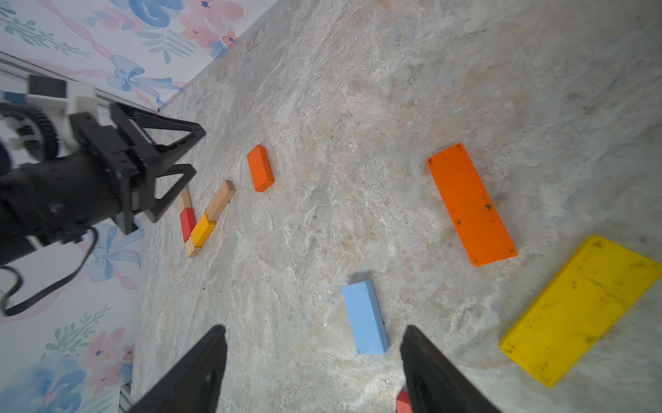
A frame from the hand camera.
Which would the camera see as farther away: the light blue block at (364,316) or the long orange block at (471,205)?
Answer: light blue block
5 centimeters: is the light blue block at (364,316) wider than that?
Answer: No.
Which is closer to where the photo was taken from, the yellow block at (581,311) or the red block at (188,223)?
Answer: yellow block
